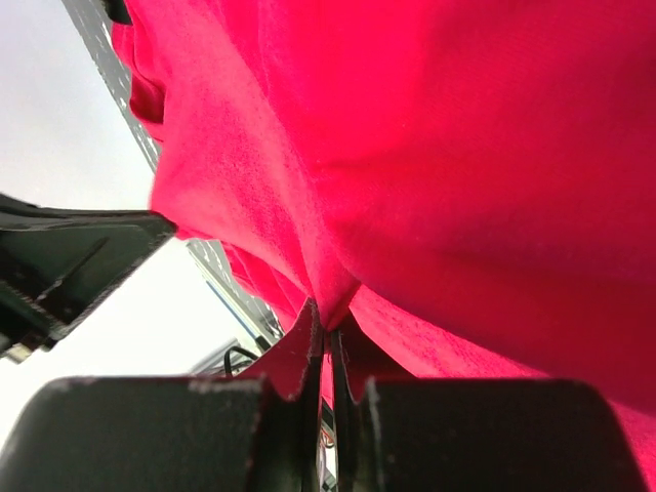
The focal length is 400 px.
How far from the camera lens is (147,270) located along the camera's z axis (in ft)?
2.011

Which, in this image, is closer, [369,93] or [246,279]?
[369,93]

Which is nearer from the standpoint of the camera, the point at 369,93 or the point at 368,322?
the point at 369,93

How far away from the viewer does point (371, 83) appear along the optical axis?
0.336 ft

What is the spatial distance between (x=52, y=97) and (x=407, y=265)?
468 millimetres

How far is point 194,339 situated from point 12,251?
57.8cm

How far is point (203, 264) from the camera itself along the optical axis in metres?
0.599

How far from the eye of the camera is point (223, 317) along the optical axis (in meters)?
0.775

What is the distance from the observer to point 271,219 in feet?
0.524

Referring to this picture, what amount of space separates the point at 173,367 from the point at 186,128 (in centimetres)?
67.4

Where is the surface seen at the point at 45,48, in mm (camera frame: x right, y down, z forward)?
(-282, -198, 390)

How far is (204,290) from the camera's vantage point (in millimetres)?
711

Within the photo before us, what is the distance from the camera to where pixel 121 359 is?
0.672 metres

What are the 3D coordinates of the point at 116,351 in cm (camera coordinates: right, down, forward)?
(-35.6, 16.6, 65.7)

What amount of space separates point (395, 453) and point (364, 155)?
95 mm

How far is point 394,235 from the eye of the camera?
0.110 meters

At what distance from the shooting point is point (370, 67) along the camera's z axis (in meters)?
0.100

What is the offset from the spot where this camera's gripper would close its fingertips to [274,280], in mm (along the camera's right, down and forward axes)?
(-39, 2, 137)

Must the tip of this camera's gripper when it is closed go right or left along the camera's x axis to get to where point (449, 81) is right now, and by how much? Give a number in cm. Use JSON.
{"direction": "right", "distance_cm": 2.7}

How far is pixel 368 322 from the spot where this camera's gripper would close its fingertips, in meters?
0.024

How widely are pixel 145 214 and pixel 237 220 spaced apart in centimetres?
7.7

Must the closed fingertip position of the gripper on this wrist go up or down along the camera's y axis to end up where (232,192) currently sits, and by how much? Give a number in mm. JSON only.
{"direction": "up", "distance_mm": 45}

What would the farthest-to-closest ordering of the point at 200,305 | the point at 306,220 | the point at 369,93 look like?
the point at 200,305, the point at 306,220, the point at 369,93

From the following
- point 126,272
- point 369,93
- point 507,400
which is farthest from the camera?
point 126,272

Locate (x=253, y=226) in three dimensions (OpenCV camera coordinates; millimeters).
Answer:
(-33, -10, 170)

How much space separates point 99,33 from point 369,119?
0.309 m

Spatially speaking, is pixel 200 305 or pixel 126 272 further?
pixel 200 305
